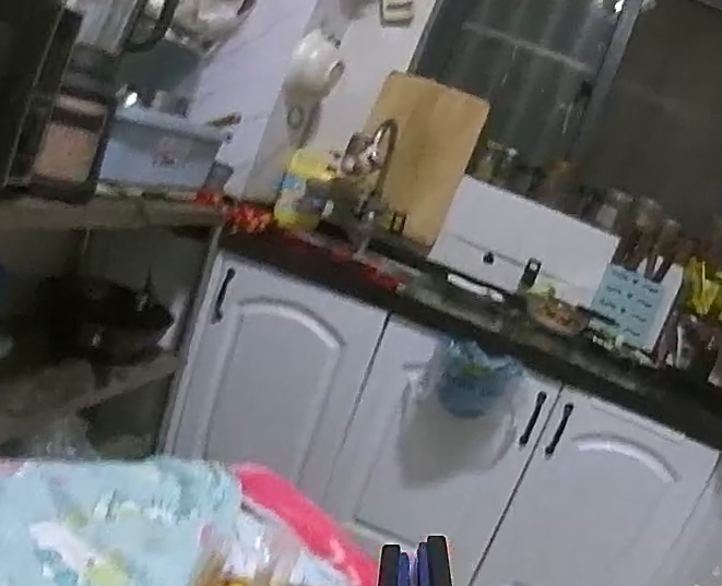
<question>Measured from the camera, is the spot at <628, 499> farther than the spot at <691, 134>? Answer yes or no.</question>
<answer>no</answer>
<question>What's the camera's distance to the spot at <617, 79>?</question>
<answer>1.97 m</answer>
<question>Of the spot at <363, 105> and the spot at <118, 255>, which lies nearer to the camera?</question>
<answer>the spot at <118, 255></answer>
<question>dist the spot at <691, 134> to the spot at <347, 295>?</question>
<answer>1.25 m</answer>
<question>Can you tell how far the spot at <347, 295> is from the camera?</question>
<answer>1.49 m</answer>
